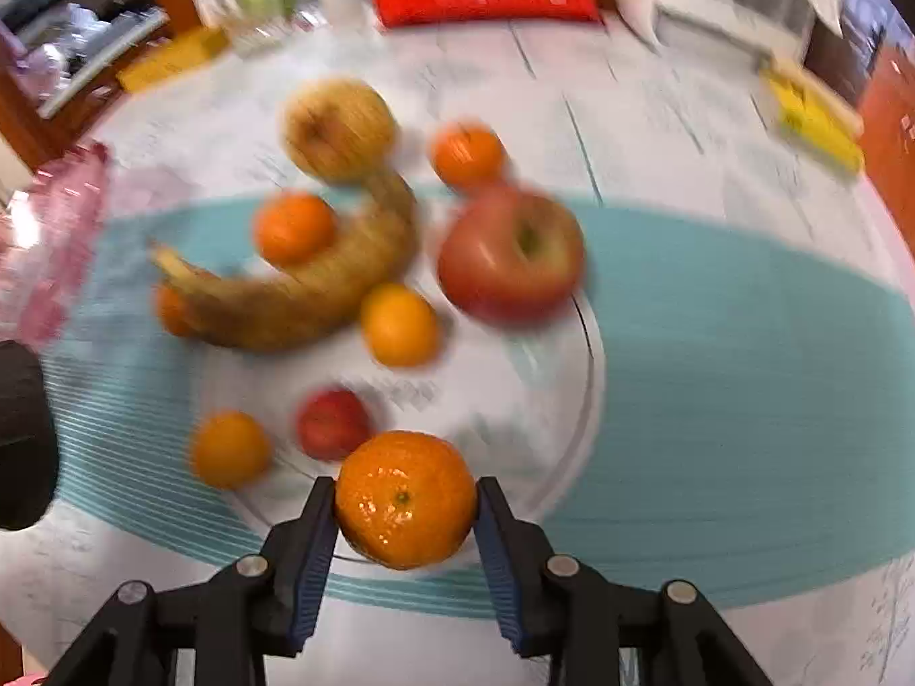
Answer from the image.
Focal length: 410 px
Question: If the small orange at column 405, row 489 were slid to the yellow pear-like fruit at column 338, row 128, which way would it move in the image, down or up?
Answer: up

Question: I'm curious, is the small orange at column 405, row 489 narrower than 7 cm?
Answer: yes

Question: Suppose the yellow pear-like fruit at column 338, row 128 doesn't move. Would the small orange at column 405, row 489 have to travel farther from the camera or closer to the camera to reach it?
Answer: farther

